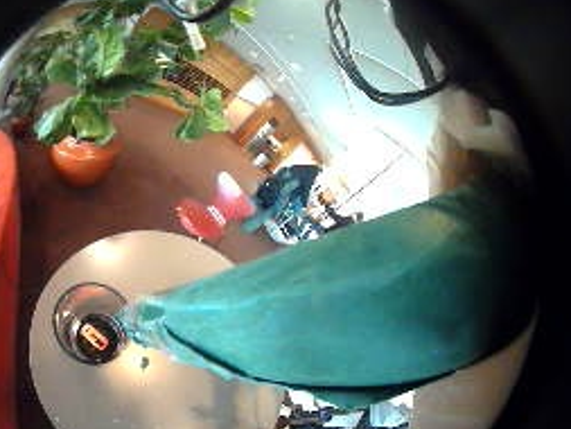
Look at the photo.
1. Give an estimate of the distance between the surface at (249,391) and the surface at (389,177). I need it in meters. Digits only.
4.57
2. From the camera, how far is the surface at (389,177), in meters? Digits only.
3.83
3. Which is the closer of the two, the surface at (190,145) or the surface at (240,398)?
surface at (240,398)
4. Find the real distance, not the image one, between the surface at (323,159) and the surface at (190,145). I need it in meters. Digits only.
3.97
